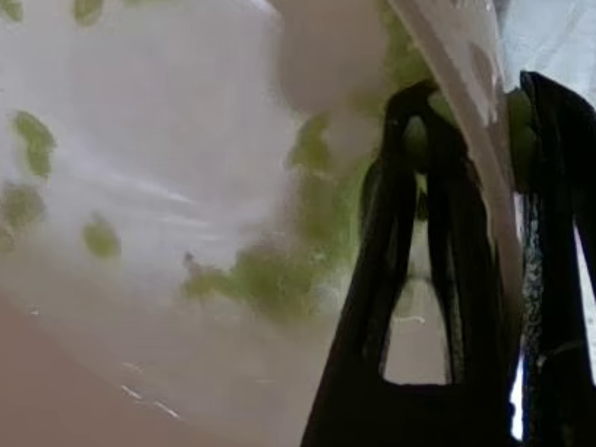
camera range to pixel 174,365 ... 21.2 cm
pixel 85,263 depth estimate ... 21.7 cm
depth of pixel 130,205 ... 20.5 cm
